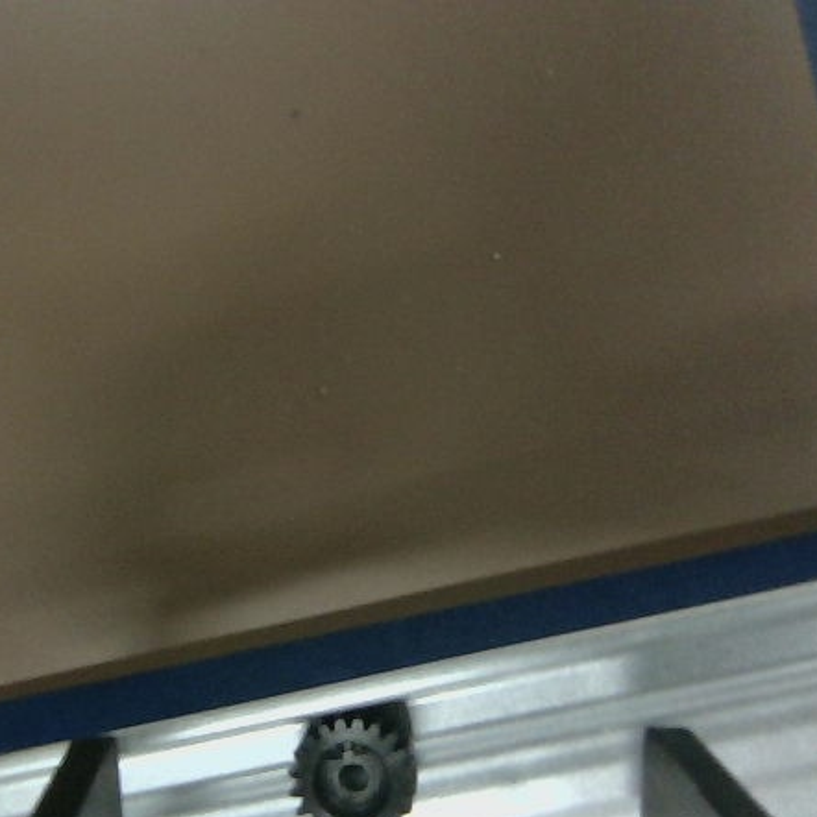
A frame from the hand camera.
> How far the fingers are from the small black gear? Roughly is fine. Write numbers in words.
thirteen millimetres
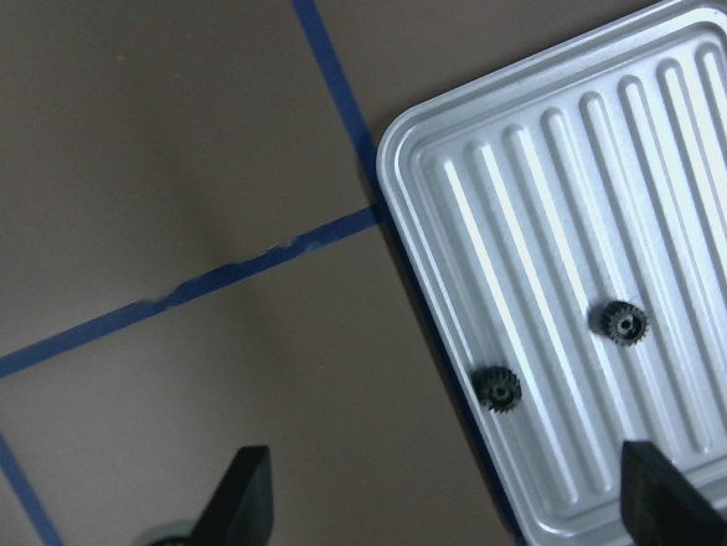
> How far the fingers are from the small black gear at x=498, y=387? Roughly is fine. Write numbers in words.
one hundred forty-eight millimetres
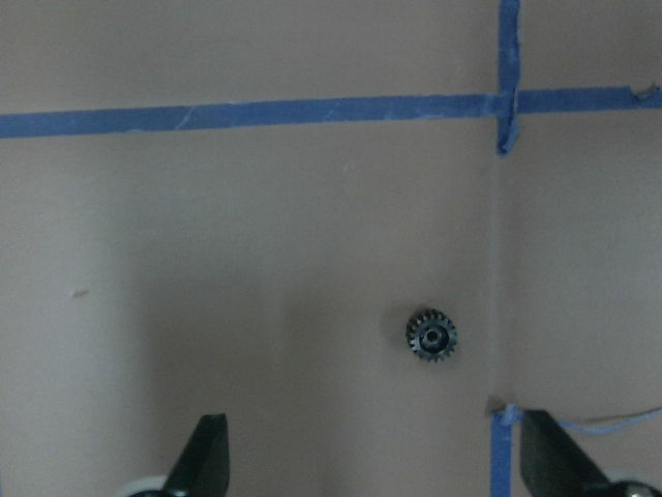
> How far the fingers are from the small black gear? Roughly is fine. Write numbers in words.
sixty-six millimetres
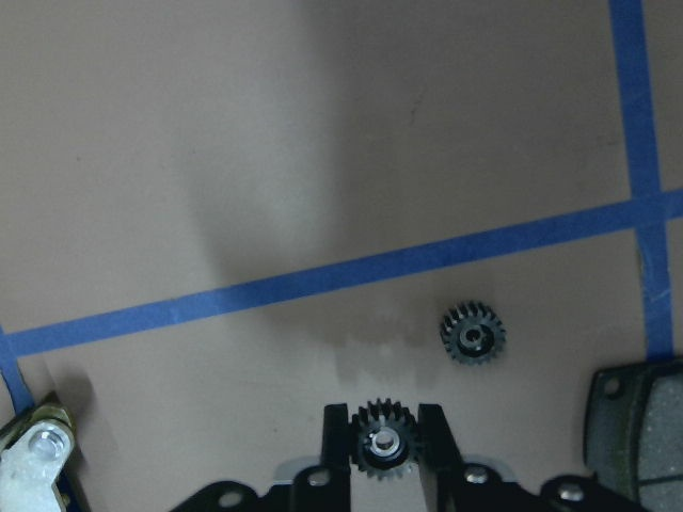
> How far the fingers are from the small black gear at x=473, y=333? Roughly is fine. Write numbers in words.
forty-nine millimetres
